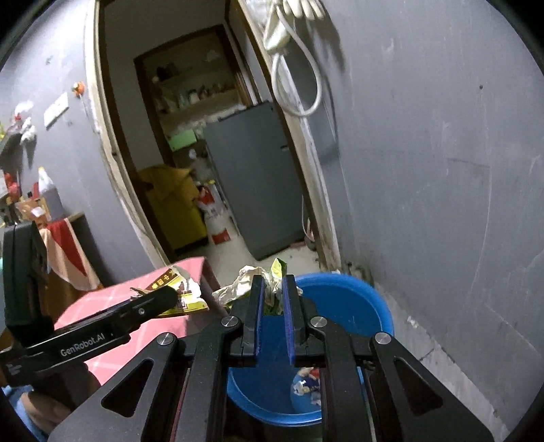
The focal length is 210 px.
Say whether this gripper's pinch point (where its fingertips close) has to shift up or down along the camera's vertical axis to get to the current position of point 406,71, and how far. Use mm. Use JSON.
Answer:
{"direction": "up", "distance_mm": 367}

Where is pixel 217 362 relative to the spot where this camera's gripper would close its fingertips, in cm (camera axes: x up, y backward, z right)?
(-0.7, 7.5, -1.8)

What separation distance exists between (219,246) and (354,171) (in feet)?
4.137

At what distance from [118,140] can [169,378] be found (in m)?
0.914

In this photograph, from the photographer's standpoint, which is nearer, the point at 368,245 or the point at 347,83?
the point at 347,83

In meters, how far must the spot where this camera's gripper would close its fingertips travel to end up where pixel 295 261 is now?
1.067

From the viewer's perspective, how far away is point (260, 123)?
1.024m

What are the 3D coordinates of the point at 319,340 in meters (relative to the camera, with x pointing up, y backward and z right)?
(-0.044, -0.071, 0.019)

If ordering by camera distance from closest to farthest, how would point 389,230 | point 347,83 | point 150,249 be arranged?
point 347,83 → point 389,230 → point 150,249

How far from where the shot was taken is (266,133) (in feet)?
3.444

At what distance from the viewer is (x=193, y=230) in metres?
1.697

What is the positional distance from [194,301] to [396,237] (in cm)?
63.1

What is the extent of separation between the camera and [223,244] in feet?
5.546

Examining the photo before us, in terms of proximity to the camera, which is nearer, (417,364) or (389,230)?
(417,364)

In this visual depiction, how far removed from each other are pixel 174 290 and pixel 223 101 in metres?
2.016

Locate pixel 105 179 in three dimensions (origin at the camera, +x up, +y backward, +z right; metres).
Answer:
(0.182, -0.605, -0.635)

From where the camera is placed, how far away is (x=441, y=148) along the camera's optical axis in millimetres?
300

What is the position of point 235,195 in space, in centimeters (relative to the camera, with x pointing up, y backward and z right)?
(16.7, -110.3, -18.3)

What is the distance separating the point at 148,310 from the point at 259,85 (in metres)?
1.765

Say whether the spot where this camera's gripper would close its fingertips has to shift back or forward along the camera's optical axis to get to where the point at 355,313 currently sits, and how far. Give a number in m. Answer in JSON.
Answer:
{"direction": "forward", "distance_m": 0.207}

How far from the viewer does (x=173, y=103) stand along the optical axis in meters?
1.584

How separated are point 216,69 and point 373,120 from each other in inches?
71.84

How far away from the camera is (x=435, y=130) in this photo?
29.5 cm

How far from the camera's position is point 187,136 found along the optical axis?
1.612 metres

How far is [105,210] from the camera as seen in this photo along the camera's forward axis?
64.1 centimetres

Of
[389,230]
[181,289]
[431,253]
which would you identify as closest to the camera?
[181,289]
